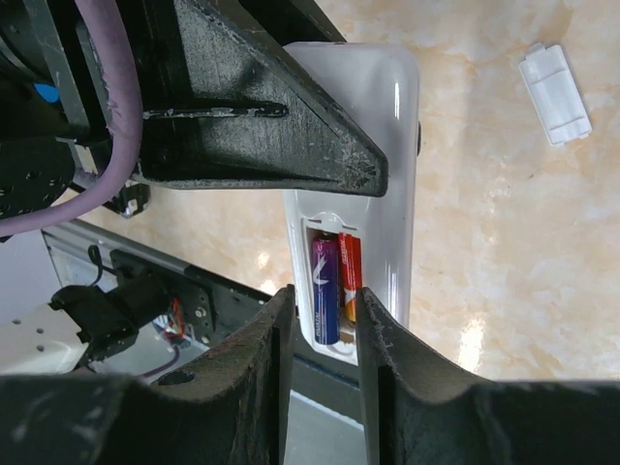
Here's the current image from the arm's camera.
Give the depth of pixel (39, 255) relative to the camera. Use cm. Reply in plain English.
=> Pixel (39, 255) appears at a camera distance of 75.3 cm.
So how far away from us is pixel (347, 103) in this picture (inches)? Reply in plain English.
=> The distance between the lens and pixel (347, 103) is 4.7 in.
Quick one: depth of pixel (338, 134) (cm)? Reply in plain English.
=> Pixel (338, 134) is at a depth of 11.6 cm.
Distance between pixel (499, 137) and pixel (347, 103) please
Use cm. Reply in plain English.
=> Taking depth into account, pixel (499, 137) and pixel (347, 103) are 19.0 cm apart.
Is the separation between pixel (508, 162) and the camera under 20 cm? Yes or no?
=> no
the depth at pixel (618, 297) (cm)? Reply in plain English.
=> In this image, the depth of pixel (618, 297) is roughly 26.5 cm.
